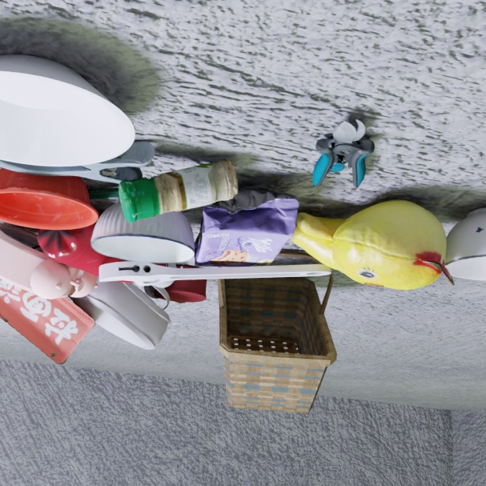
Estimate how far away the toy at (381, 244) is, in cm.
79.9
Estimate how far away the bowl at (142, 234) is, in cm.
83.5
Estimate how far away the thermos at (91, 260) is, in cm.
94.7
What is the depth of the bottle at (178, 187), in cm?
70.2
